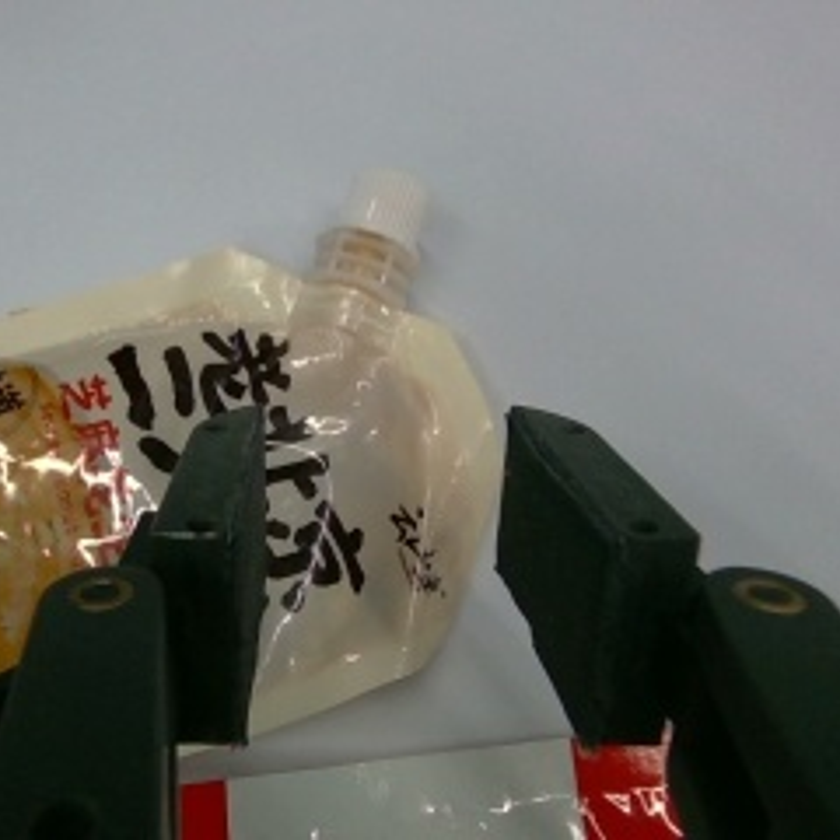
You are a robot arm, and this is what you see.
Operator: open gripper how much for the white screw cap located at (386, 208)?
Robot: Approx. 16 mm.
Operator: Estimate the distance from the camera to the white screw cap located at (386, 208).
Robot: Approx. 153 mm.
